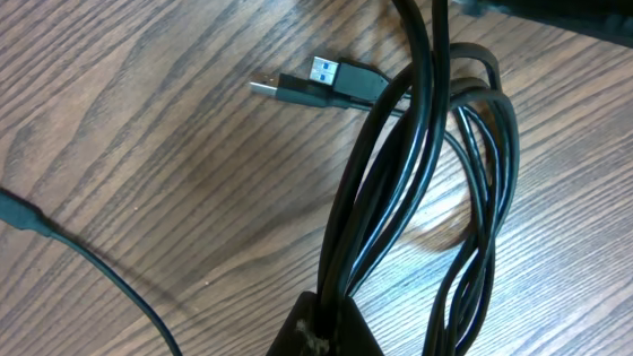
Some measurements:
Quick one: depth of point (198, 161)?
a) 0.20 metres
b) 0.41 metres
a)
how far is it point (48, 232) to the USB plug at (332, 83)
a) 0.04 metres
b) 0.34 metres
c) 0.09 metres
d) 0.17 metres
d)
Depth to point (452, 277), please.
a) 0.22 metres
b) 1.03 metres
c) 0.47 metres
a)
